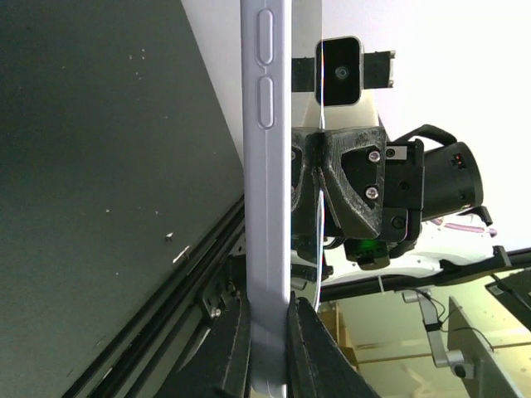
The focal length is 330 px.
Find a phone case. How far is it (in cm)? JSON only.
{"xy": [266, 20], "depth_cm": 7.5}
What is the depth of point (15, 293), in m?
0.22
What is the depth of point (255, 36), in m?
0.07
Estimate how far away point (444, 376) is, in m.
3.12
